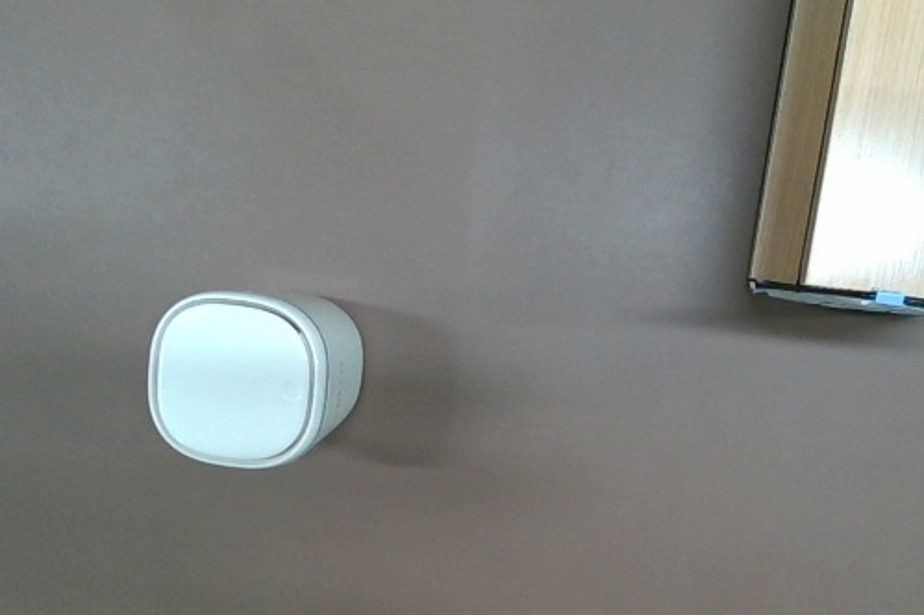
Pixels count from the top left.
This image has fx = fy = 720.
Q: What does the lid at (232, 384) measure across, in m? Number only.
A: 0.126
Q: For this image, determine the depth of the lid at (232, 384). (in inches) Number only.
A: 20.7
